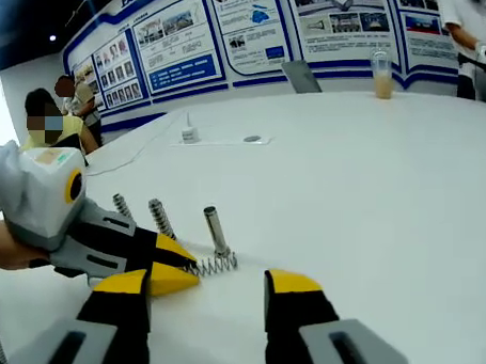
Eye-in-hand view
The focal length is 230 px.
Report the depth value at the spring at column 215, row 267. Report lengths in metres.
0.21
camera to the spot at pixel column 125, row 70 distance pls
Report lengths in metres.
2.67
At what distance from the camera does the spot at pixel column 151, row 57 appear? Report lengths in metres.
2.42
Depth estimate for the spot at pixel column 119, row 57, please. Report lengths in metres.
2.58
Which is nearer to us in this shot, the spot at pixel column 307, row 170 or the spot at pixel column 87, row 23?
spot at pixel column 307, row 170
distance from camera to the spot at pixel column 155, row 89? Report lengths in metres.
2.69
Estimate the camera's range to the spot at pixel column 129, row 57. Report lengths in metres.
2.53
